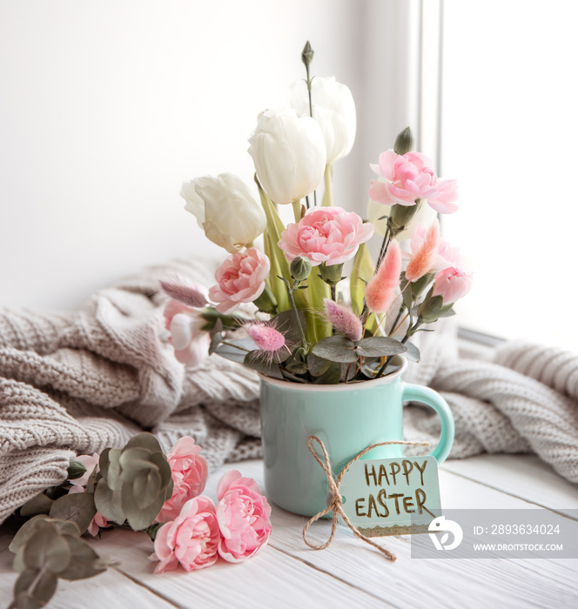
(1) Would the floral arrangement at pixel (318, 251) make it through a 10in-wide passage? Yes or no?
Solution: yes
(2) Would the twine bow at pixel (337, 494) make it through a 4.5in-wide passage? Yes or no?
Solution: yes
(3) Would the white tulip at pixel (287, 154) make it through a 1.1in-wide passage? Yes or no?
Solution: no
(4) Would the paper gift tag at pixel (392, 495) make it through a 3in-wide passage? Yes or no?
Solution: yes
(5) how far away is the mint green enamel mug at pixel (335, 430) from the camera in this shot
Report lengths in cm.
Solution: 61.2cm
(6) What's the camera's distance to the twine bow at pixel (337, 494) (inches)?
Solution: 23.7in
